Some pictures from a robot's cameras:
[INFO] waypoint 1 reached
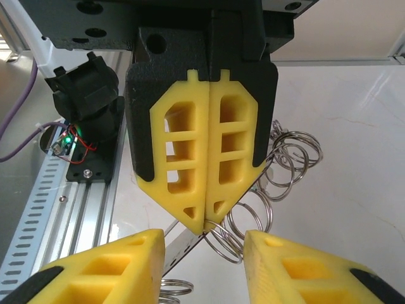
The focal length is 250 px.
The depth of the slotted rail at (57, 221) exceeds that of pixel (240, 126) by ten inches.
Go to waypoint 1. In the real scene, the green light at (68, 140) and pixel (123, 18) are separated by sixteen inches, point to point.
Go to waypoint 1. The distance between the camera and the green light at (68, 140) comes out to sixteen inches.
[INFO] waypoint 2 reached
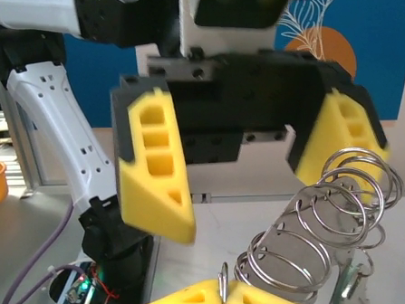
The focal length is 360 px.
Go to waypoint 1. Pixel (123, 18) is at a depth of three inches.
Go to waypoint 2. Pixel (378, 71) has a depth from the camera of twenty-seven inches.
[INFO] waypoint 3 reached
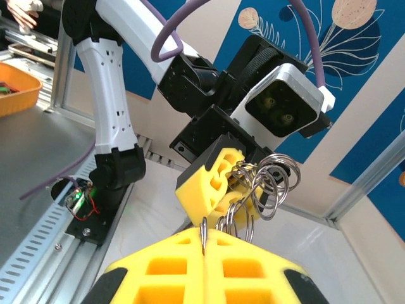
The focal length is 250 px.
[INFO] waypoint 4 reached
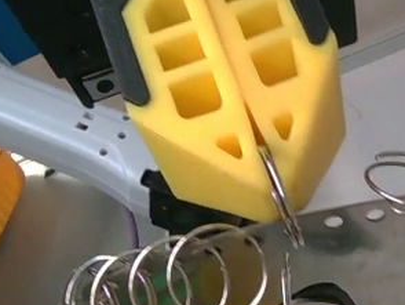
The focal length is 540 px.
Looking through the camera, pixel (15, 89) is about seventeen inches away.
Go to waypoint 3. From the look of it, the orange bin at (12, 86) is twenty-seven inches from the camera.
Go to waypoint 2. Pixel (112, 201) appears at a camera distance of eighteen inches.
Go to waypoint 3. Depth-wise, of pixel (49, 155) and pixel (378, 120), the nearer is pixel (49, 155).
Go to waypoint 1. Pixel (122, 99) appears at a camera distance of twenty inches.
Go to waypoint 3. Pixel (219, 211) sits seven inches from the camera.
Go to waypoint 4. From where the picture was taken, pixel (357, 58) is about twenty-five inches away.
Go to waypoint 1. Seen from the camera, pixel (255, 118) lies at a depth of four inches.
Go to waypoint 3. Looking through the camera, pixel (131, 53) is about twenty-six inches away.
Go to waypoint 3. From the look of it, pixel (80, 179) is twenty-two inches from the camera.
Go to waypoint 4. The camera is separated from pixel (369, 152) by twenty inches.
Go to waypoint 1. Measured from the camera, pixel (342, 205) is fifteen inches away.
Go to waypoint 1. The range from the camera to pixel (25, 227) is thirteen inches.
